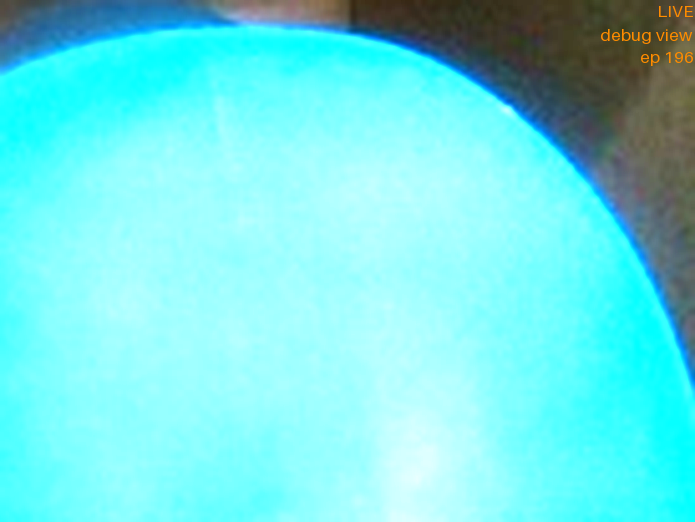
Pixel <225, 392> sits 6.2 cm from the camera.
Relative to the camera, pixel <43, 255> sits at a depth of 6.2 cm.
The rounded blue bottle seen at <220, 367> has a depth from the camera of 6.2 cm.
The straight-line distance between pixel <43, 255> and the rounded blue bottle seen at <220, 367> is 1.2 cm.
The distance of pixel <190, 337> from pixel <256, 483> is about 0.9 cm.
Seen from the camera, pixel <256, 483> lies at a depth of 6.1 cm.
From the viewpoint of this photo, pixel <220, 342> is 6.2 cm away.
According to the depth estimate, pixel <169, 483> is 6.0 cm from the camera.
